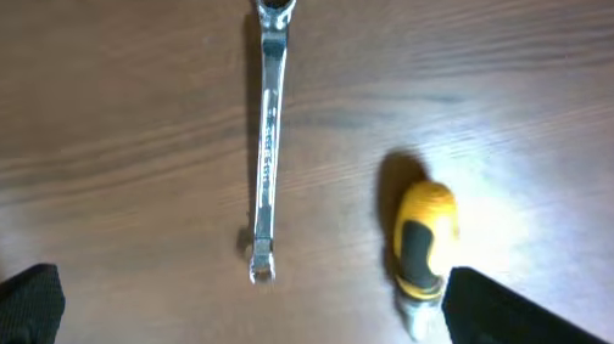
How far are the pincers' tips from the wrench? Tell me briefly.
Looks like 0.12 meters.

